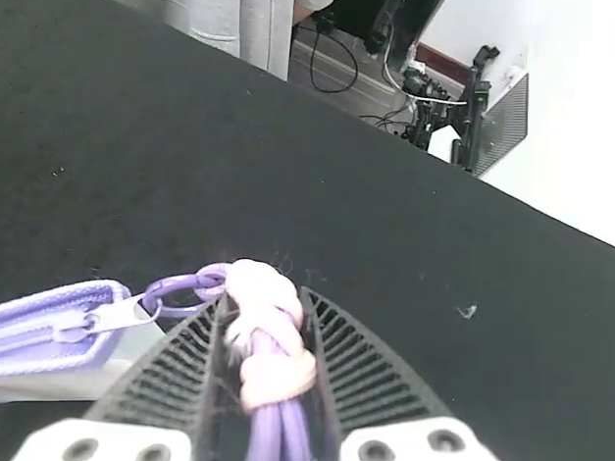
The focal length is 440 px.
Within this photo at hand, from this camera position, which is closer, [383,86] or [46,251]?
[46,251]

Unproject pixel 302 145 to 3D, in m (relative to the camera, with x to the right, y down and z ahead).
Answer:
(-0.005, -0.087, 0.456)

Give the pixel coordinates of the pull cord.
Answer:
[270, 373]

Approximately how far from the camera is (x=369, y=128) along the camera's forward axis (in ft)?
1.610

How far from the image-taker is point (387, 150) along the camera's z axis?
48.4 centimetres

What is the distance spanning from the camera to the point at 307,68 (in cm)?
145.0

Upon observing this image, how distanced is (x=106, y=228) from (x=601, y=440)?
1.546 feet

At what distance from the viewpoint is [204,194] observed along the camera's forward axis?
40.3 cm

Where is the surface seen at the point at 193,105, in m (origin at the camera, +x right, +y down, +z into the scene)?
(-0.113, -0.125, 0.442)

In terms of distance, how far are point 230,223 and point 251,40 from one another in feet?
1.398

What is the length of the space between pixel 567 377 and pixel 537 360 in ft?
0.109

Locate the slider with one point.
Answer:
[99,323]

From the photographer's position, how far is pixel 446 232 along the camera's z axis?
0.458 meters

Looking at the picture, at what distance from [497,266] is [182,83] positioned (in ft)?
1.213

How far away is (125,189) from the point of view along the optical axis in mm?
384

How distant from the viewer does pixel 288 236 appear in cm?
40.8

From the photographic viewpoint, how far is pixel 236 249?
0.389 metres

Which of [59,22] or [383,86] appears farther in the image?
[383,86]
